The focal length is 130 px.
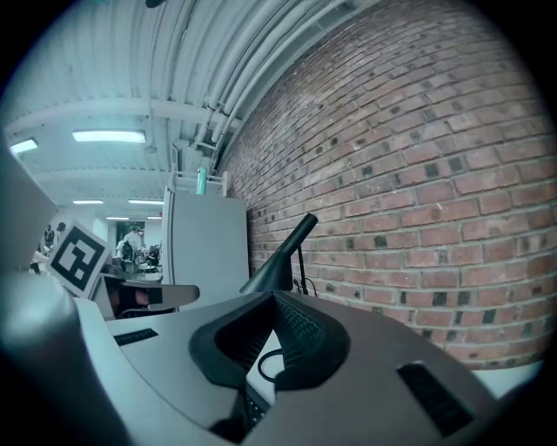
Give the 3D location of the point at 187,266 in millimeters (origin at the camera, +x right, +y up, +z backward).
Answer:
(-514, -238, -636)

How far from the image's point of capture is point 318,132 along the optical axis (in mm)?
521

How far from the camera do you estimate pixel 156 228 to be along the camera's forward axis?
313.7 cm

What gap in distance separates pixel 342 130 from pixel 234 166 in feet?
4.053

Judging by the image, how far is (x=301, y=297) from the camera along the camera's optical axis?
0.303 feet

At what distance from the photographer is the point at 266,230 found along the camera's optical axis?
829mm

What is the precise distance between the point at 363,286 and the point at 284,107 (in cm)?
108.5

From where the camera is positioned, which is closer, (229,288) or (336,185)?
(336,185)

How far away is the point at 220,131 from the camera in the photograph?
4.121 feet

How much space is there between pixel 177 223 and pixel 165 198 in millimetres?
163

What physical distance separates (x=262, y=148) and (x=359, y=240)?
35.53 inches

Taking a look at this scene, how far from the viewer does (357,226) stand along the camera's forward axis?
0.408 m

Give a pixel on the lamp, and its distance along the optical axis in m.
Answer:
(280, 260), 0.356 m

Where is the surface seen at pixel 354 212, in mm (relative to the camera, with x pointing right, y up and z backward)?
(260, 44, -415)

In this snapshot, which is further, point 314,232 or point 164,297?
point 314,232

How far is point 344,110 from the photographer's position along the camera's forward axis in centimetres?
41.2

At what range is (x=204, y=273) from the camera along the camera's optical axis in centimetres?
68.7
